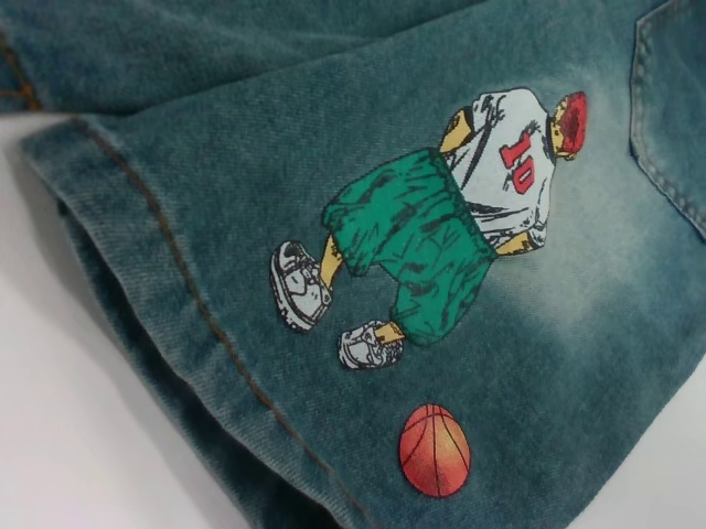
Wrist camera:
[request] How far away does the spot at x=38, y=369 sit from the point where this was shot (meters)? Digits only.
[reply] 0.150
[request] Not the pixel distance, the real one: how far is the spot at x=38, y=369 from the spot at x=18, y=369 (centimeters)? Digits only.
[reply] 0.4
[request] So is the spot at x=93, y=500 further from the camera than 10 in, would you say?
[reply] Nope.
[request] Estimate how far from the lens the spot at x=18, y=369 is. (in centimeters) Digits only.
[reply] 14.8
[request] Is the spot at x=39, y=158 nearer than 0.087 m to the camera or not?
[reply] Nope.
